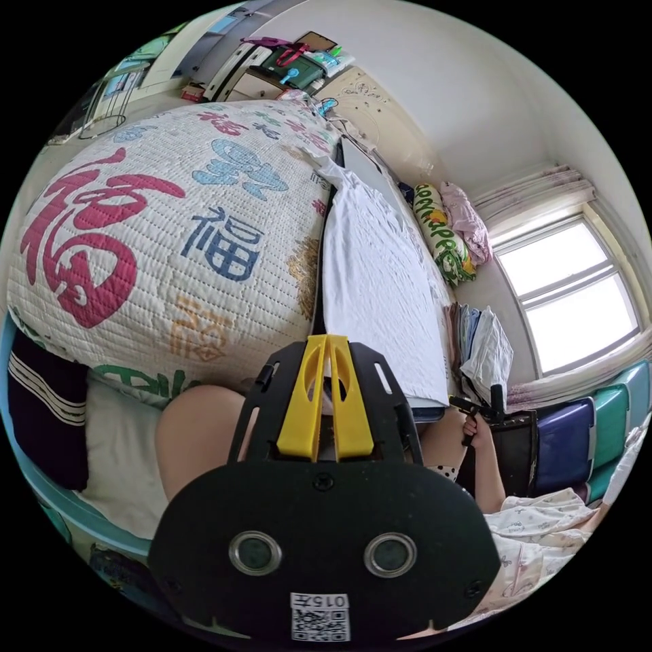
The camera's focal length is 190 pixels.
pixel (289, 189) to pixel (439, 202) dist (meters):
1.824
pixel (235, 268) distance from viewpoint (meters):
0.163
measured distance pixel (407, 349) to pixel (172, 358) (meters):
0.368
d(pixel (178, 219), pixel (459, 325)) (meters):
1.007
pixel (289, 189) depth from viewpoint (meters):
0.274
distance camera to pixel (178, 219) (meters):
0.128
